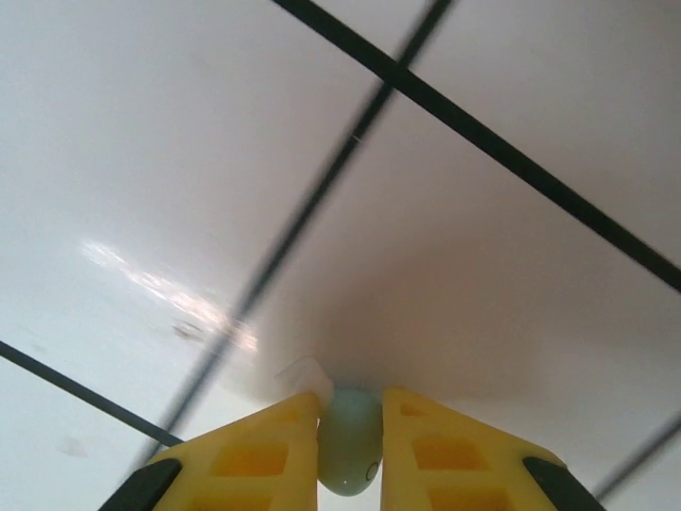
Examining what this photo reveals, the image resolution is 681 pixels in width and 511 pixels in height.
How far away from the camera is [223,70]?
7.9 cm

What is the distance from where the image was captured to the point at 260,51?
0.078 m

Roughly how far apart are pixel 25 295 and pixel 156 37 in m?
0.065

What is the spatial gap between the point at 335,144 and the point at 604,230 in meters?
0.057

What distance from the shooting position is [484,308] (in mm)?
91

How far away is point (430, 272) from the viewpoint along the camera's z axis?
89 millimetres

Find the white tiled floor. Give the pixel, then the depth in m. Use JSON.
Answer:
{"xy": [479, 267], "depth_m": 0.089}

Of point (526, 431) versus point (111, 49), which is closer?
point (111, 49)

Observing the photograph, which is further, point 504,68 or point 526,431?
point 526,431

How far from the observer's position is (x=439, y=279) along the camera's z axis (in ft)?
0.294

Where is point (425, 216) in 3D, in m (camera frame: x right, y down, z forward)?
(0.017, -0.009, 0.086)

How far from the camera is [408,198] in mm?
85

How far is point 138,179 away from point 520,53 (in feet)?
0.256

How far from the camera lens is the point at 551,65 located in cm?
7.7

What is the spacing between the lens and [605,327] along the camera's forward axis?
0.299 ft

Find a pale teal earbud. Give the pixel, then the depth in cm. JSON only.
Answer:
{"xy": [350, 439], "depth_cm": 8.6}

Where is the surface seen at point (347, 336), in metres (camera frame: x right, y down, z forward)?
(0.002, 0.017, 0.094)

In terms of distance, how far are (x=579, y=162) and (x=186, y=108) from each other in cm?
7.7
